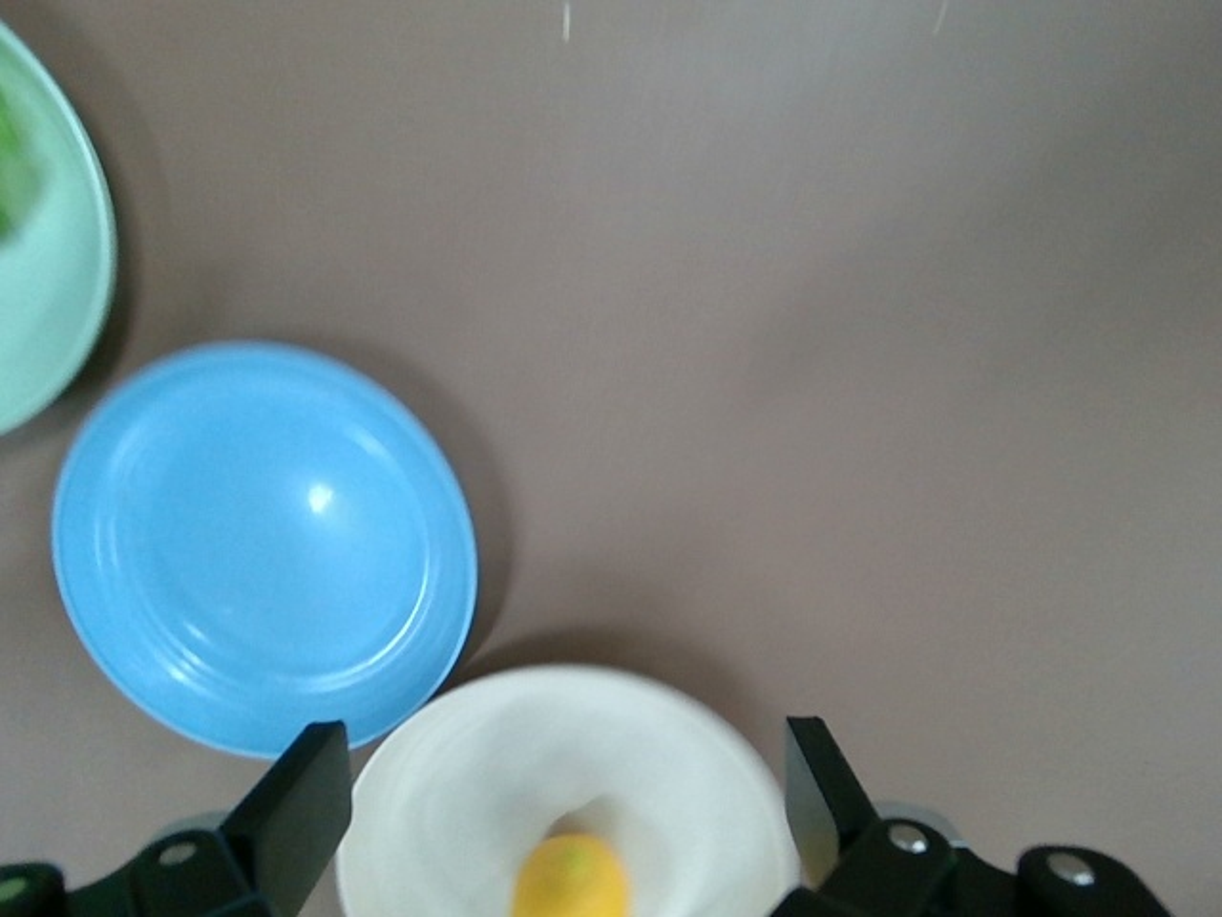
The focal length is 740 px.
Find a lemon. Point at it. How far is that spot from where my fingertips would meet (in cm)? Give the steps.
Where the fingertips would meet: pixel (567, 730), depth ≈ 16.4 cm
Lemon: pixel (569, 877), depth ≈ 32.8 cm
Ahead = object depth - fingertip depth = 32.8 - 16.4 = 16.4 cm
Right of the fingertips ≈ -1.0 cm
Down from the fingertips ≈ 12.6 cm
Total distance = √(ahead² + right² + down²) = √(16.4² + (-1.0)² + 12.6²) = 20.7 cm
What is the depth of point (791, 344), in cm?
33.5
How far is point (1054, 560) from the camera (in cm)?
35.0
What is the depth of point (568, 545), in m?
0.36
